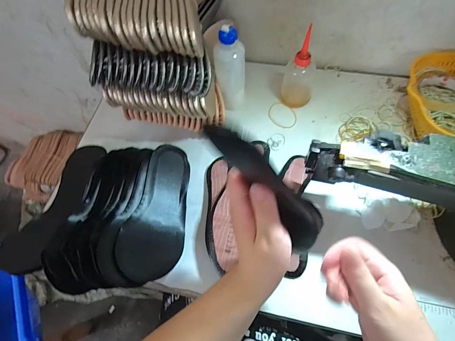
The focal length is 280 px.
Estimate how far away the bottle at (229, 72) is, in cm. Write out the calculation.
Endpoints: (229, 24), (229, 110)
Real span ~ 16.4 cm
Apparent span = 110 - 24 = 86 px
Distance from the camera = focal length * real span / apparent span = 280 * 16.4 / 86 = 53.4 cm
